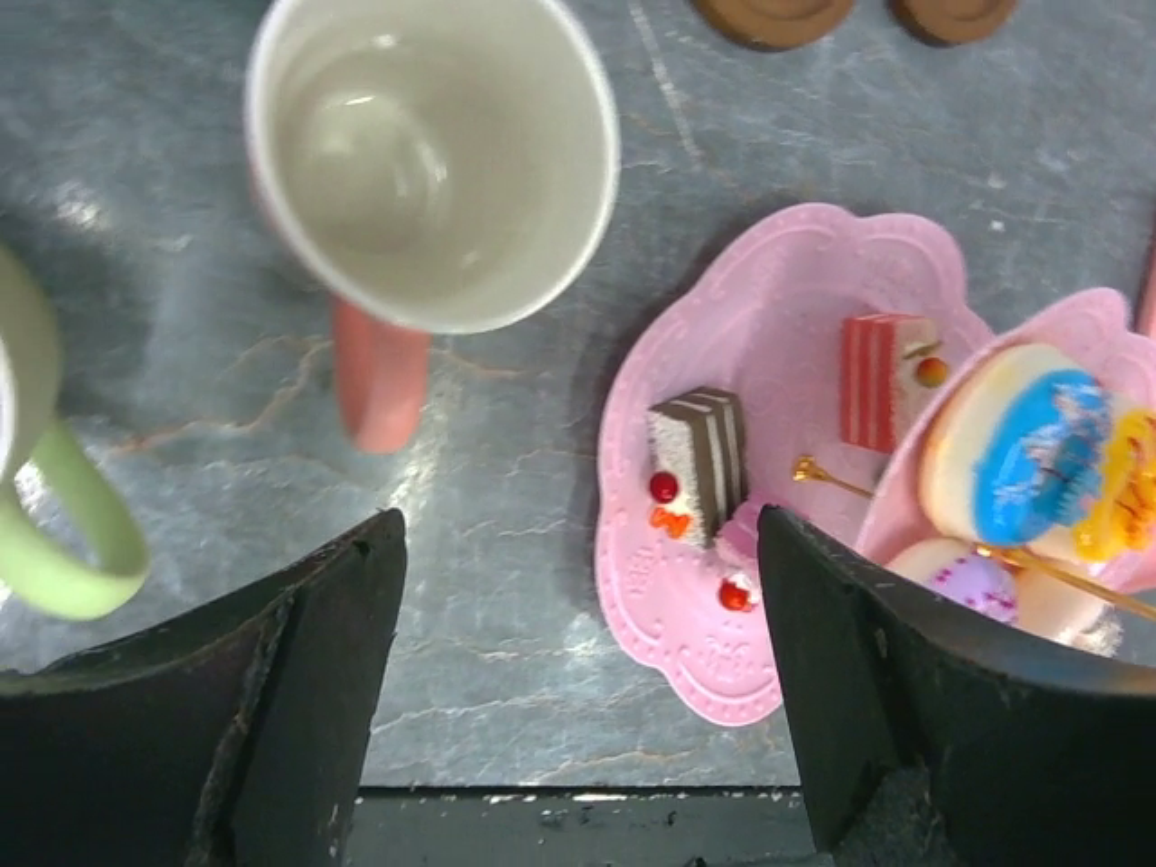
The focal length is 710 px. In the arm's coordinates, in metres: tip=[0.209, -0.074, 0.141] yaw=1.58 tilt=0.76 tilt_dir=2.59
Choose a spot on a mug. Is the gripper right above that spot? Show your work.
Mug: at (391, 215)
Spot straight below the gripper: (416, 411)
Error right in the picture ≈ -0.009 m
Error up in the picture ≈ 0.069 m
Picture right, in the arm's axes = (cos(yaw), sin(yaw)) = (cos(1.58), sin(1.58)) = (-0.009, 1.000)
Picture up, in the arm's axes = (-sin(yaw), cos(yaw)) = (-1.000, -0.009)
Move = error right * picture right + error up * picture up = -0.009 * (-0.009, 1.000) + 0.069 * (-1.000, -0.009) = (-0.069, -0.010) m
Target = tip + move = (0.209, -0.074) + (-0.069, -0.010) = (0.140, -0.084) m
Distance to move = sqrt((-0.069)^2 + (-0.010)^2) = 0.070 m
Lined up (within 0.02 m)? 0.070 >= 0.02, so no
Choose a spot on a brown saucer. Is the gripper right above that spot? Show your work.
Brown saucer: at (781, 26)
Spot straight below the gripper: (416, 411)
Error right in the picture ≈ 0.157 m
Error up in the picture ≈ 0.151 m
Picture right, in the arm's axes = (cos(yaw), sin(yaw)) = (cos(1.58), sin(1.58)) = (-0.009, 1.000)
Picture up, in the arm's axes = (-sin(yaw), cos(yaw)) = (-1.000, -0.009)
Move = error right * picture right + error up * picture up = 0.157 * (-0.009, 1.000) + 0.151 * (-1.000, -0.009) = (-0.152, 0.156) m
Target = tip + move = (0.209, -0.074) + (-0.152, 0.156) = (0.057, 0.082) m
Distance to move = sqrt((-0.152)^2 + 0.156^2) = 0.218 m
Lined up (within 0.02 m)? 0.218 >= 0.02, so no
